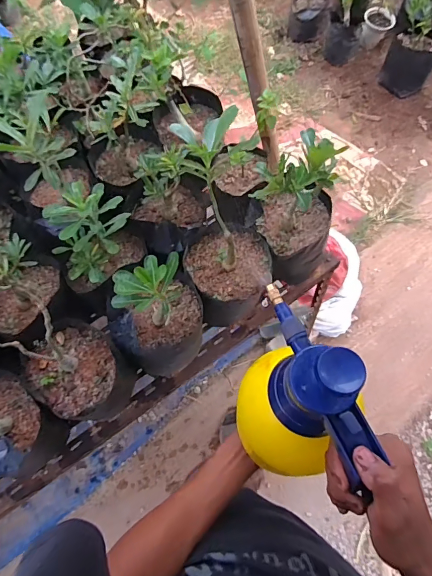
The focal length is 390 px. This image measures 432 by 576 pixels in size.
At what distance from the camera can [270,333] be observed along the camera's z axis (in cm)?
153.6

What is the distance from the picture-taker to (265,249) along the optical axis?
83.5 cm

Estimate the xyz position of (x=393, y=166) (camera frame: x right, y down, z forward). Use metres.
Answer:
(0.850, -0.586, 1.889)

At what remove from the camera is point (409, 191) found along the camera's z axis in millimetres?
1809

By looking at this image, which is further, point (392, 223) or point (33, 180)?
point (392, 223)

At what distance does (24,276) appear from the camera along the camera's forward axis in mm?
841

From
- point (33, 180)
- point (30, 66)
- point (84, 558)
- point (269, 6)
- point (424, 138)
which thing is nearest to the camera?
point (84, 558)

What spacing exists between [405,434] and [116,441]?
1.055 m

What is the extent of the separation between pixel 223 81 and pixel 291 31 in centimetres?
48.3

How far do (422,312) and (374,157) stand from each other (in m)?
0.774

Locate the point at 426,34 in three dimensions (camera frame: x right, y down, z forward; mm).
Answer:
(994, -1200, 1851)

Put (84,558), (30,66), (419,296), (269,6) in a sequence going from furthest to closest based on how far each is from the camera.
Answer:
1. (269,6)
2. (419,296)
3. (30,66)
4. (84,558)

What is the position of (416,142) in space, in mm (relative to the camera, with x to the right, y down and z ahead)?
(977, -713, 1925)

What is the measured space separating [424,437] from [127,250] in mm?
1278

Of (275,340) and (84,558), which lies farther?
(275,340)

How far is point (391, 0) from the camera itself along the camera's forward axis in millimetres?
1982

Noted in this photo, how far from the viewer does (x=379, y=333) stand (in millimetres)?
1584

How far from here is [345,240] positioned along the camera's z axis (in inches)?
61.40

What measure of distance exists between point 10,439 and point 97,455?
0.739 m

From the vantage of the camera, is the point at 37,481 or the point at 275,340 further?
the point at 275,340

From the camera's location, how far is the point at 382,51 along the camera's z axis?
2.086 meters

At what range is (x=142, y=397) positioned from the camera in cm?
89.8

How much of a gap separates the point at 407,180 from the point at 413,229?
27.1 centimetres
